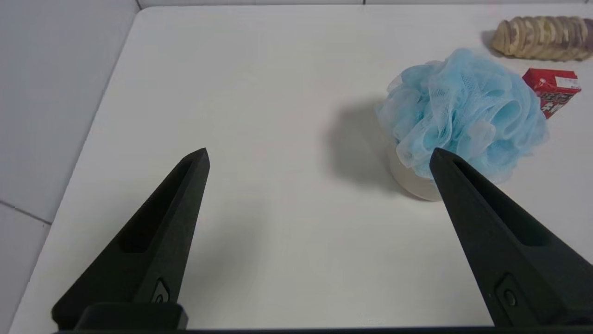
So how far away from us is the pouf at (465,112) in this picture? 9.3 inches
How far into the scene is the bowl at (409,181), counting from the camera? 12.6 inches
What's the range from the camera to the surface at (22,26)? 11.8 inches
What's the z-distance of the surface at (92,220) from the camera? 13.3 inches
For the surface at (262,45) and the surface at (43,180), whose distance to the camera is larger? the surface at (262,45)
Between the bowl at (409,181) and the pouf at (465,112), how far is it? 4.1 inches
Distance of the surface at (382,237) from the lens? 12.7 inches
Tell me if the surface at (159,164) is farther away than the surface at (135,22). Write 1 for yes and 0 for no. 0
